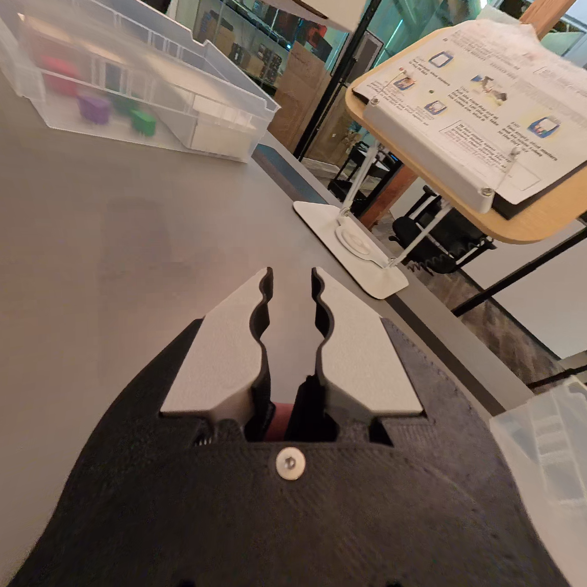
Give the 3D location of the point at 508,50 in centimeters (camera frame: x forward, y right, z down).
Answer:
(35.4, 30.9, -34.9)

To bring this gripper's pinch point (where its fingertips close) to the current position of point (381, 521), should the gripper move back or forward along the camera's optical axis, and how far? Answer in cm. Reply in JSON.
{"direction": "back", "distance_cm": 11.0}

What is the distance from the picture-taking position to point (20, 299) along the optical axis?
14.5cm

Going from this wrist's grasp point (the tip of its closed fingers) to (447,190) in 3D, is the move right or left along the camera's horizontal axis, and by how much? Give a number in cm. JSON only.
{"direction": "right", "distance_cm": 18.9}

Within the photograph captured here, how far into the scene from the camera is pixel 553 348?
3506 millimetres

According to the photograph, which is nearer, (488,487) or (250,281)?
(488,487)

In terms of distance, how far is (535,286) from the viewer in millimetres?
3390

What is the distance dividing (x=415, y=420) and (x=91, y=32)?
0.36 meters

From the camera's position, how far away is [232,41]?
4.12 metres

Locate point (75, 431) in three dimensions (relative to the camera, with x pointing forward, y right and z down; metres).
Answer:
(0.123, -0.108, 0.069)

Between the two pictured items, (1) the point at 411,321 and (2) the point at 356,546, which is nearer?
(2) the point at 356,546

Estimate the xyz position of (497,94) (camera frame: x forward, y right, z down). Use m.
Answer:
(0.333, 0.276, -0.269)

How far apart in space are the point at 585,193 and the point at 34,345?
1.684ft

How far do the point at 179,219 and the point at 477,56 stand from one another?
47.9 centimetres

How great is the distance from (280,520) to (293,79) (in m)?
3.84

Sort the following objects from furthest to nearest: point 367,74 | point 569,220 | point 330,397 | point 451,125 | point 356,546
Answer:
point 367,74, point 451,125, point 569,220, point 330,397, point 356,546

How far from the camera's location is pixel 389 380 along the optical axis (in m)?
0.07

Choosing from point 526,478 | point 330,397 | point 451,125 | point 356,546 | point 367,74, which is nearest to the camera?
point 356,546

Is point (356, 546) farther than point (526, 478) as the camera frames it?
No

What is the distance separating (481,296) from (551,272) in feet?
8.88

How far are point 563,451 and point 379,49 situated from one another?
2443mm

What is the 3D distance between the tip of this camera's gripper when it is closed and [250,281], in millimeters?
43

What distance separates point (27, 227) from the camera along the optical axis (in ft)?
0.57

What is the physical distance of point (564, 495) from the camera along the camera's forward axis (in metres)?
0.18

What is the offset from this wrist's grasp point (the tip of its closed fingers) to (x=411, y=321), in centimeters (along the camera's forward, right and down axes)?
(22.8, 18.1, 5.8)

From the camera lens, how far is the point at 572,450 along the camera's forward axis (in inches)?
8.02

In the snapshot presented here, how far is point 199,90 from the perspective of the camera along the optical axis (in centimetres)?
29.5
